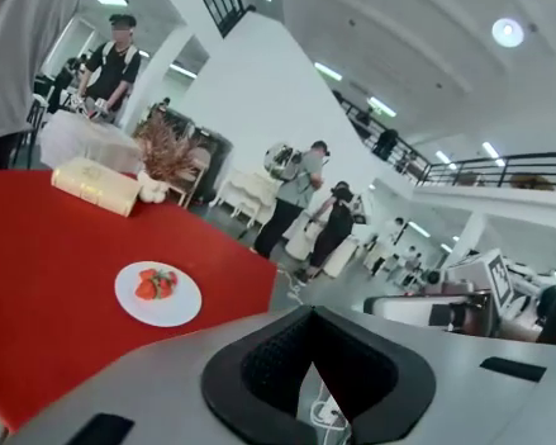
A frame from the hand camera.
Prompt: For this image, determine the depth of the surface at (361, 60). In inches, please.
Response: The surface at (361, 60) sits about 144 inches away.

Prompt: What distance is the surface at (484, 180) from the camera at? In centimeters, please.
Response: It's 260 centimeters away.

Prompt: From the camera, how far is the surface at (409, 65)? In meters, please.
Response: It's about 3.12 meters away.

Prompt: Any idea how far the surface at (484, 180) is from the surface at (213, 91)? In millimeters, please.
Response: It comes to 5783 millimeters.

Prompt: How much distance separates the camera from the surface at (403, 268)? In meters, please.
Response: 4.75 meters or so.

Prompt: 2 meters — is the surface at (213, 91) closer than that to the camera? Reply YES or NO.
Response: NO

